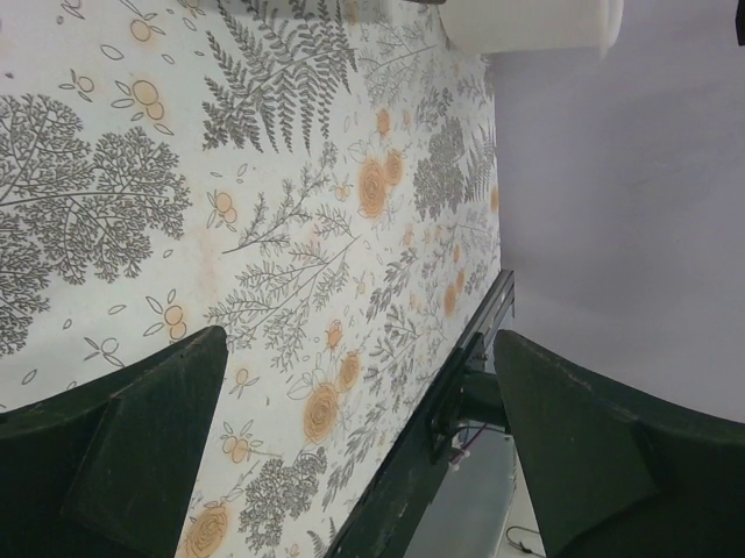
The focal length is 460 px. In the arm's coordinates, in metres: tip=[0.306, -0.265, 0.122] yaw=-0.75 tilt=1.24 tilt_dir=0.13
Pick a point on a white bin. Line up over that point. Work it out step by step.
White bin: pixel (530, 23)
Where the gripper would land: (153, 316)
Error right in the image ≈ 0.303 m
Error up in the image ≈ 0.231 m
Image right, in the arm's axes = (cos(yaw), sin(yaw)) = (cos(-0.75), sin(-0.75)) = (0.732, -0.682)
Image up, in the arm's axes = (-sin(yaw), cos(yaw)) = (0.682, 0.732)
Move = error right × image right + error up × image up = 0.303 × (0.732, -0.682) + 0.231 × (0.682, 0.732) = (0.379, -0.038) m
New position = tip + move = (0.306, -0.265) + (0.379, -0.038) = (0.685, -0.303) m
Distance to move = √(0.379² + (-0.038)²) = 0.381 m
Lined up before moving (within 0.02 m)? 0.381 ≥ 0.02, so no
